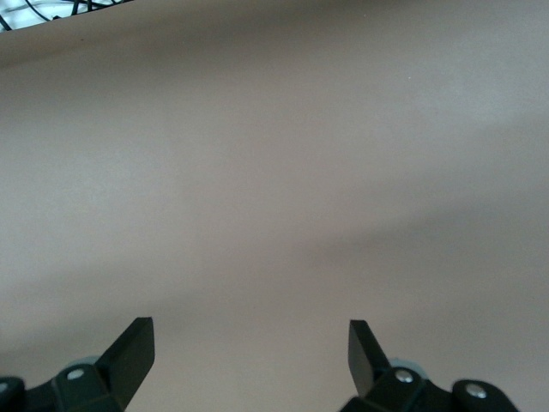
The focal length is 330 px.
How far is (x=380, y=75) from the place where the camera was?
0.463 m

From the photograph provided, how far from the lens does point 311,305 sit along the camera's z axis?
49.7 cm

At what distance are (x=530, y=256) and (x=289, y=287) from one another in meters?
0.367

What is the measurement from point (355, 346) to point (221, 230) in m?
0.366

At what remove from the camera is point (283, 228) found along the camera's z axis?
0.483 metres

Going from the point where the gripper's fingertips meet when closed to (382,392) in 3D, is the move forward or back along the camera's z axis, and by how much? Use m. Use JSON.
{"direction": "back", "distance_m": 0.066}

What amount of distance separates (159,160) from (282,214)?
19.1cm

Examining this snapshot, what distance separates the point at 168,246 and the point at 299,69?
0.314m

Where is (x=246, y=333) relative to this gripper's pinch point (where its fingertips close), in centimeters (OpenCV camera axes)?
(-3.4, 13.1, 33.6)

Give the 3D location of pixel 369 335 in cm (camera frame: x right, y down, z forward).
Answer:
(3.7, 5.1, 13.2)

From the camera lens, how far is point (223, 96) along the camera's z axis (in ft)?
1.514

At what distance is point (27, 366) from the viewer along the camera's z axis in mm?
499

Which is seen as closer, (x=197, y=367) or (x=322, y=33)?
(x=322, y=33)

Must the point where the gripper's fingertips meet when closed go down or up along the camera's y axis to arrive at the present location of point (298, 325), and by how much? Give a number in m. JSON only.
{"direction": "down", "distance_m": 0.119}

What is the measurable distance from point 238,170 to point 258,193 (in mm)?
43

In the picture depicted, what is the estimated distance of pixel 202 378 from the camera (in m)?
0.506

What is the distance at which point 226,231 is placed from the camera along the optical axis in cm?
48.2

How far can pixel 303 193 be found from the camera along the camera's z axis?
1.570ft

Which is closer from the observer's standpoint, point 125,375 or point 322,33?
point 125,375

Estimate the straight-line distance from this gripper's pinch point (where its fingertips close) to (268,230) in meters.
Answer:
0.320

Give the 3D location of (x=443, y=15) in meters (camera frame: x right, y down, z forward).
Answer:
(0.231, -0.267, 0.456)

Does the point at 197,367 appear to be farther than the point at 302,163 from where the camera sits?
Yes

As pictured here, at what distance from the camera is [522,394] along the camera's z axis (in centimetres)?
52.0

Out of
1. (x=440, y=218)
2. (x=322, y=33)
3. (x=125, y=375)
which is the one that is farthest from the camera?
(x=440, y=218)

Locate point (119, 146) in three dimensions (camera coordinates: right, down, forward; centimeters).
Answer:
(-22.1, -8.6, 46.6)

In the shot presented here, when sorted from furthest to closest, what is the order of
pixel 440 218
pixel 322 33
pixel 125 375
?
1. pixel 440 218
2. pixel 322 33
3. pixel 125 375

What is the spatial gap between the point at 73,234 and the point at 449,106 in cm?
57.1
